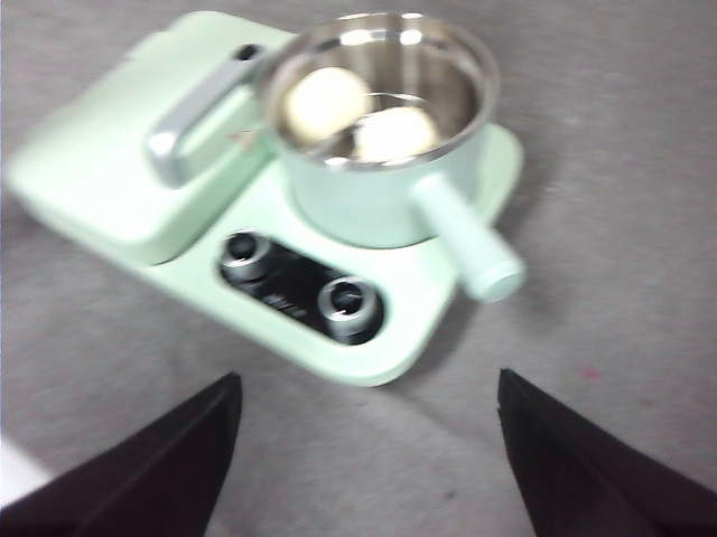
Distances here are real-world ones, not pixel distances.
distance from the spot at (354, 295) to the spot at (343, 100) is roughly 0.139 metres
The 3D distance between the spot at (46, 283) and the spot at (112, 354) comes to 0.102 metres.
The spot at (390, 87) sits 0.385 metres from the camera.
